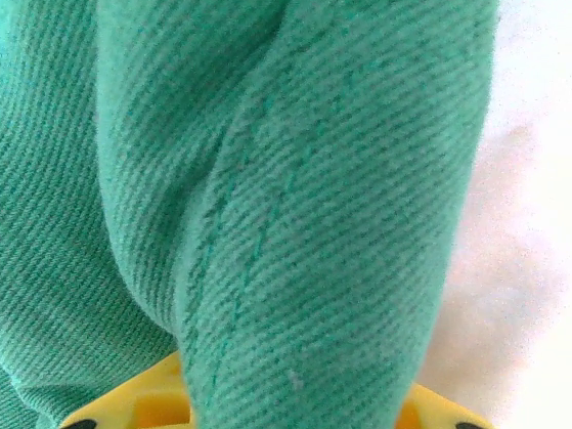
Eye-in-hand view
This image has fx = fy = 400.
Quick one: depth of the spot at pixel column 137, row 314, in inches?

About 3.4 inches

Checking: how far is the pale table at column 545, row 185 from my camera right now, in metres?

About 0.076 metres

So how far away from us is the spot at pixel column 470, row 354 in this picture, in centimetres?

About 8.7 centimetres

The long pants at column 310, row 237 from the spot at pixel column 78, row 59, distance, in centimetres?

About 5.2 centimetres

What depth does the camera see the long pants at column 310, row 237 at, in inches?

About 2.1 inches

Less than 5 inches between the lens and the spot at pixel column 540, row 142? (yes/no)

Yes

